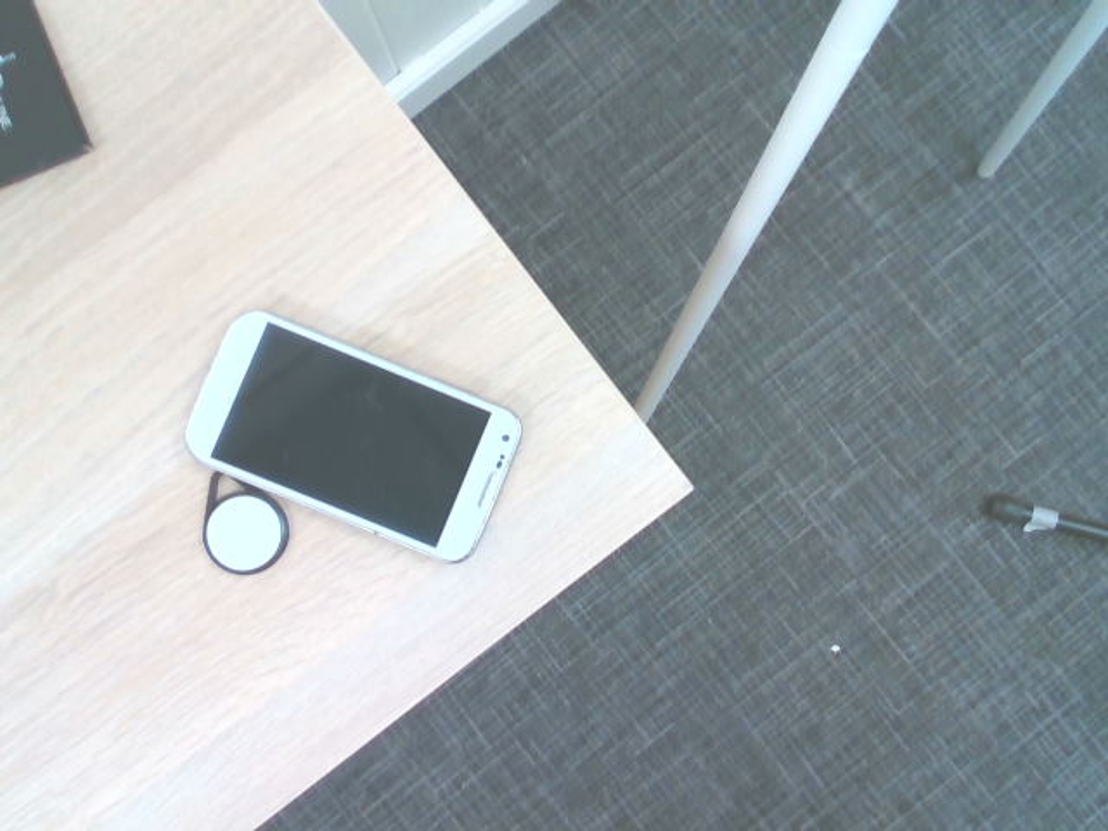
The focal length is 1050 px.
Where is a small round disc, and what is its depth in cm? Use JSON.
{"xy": [243, 535], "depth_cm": 44.2}
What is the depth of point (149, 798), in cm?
44.1
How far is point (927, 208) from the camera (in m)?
1.198
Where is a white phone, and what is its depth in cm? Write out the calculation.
Pixel: (354, 437)
Opposite edges: (204, 377), (497, 495)
Size in the image = sqrt((497 - 204)**2 + (495 - 377)**2) = 316 px
Actual size ~ 13.2 cm
Depth = focal length * actual size / size in the image = 1050 * 13.2 / 316 = 43.9 cm
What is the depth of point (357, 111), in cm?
45.9
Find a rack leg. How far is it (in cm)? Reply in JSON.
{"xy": [762, 208], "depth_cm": 56.5}
